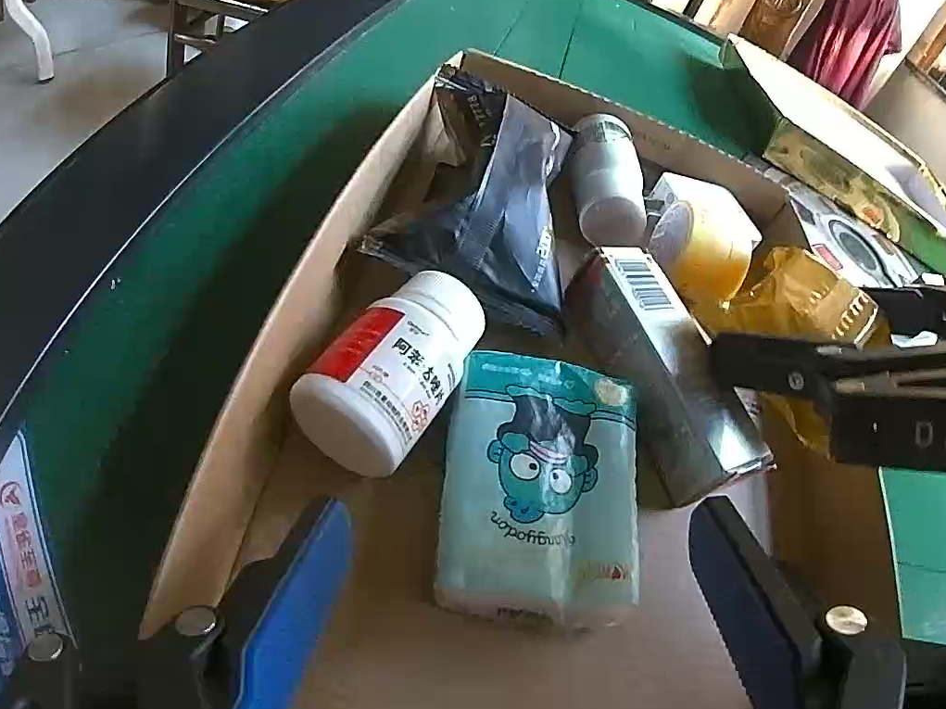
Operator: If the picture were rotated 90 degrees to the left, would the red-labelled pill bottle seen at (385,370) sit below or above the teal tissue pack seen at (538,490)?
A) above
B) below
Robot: B
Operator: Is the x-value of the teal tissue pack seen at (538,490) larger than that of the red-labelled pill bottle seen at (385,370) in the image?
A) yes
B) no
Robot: A
